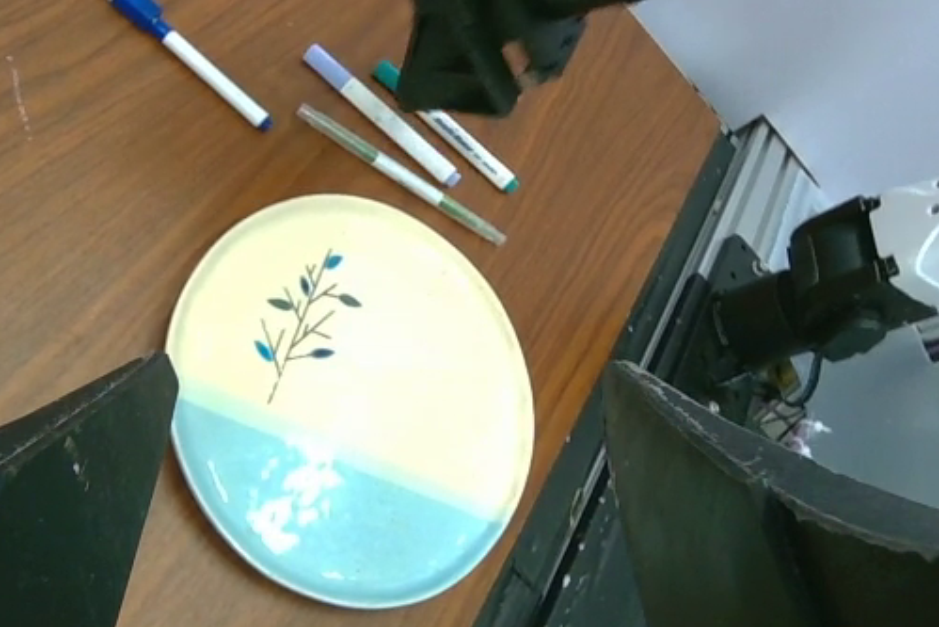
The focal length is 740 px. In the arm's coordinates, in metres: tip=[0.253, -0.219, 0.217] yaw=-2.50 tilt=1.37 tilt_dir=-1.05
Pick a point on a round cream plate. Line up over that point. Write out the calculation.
Round cream plate: pixel (356, 409)
Going straight down, the gripper lands at: (145, 515)
Offset right in the picture: about 0.093 m
Offset up in the picture: about 0.058 m
Picture right, in the arm's axes = (cos(yaw), sin(yaw)) = (cos(-2.50), sin(-2.50)) = (-0.801, -0.598)
Picture up, in the arm's axes = (-sin(yaw), cos(yaw)) = (0.598, -0.801)
Move = offset right * picture right + offset up * picture up = 0.093 * (-0.801, -0.598) + 0.058 * (0.598, -0.801) = (-0.040, -0.102) m
Goal = tip + move = (0.253, -0.219) + (-0.040, -0.102) = (0.213, -0.321) m
Length of the move = sqrt((-0.040)^2 + (-0.102)^2) = 0.110 m
Lined up before the move (within 0.02 m)? 0.110 >= 0.02, so no
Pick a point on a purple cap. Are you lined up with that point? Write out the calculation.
Purple cap: pixel (318, 59)
Going straight down, the gripper lands at: (145, 515)
Offset right in the picture: about 0.054 m
Offset up in the picture: about 0.266 m
Picture right, in the arm's axes = (cos(yaw), sin(yaw)) = (cos(-2.50), sin(-2.50)) = (-0.801, -0.598)
Picture up, in the arm's axes = (-sin(yaw), cos(yaw)) = (0.598, -0.801)
Move = offset right * picture right + offset up * picture up = 0.054 * (-0.801, -0.598) + 0.266 * (0.598, -0.801) = (0.116, -0.245) m
Goal = tip + move = (0.253, -0.219) + (0.116, -0.245) = (0.369, -0.464) m
Length of the move = sqrt(0.116^2 + (-0.245)^2) = 0.271 m
Lined up (within 0.02 m)? 0.271 >= 0.02, so no
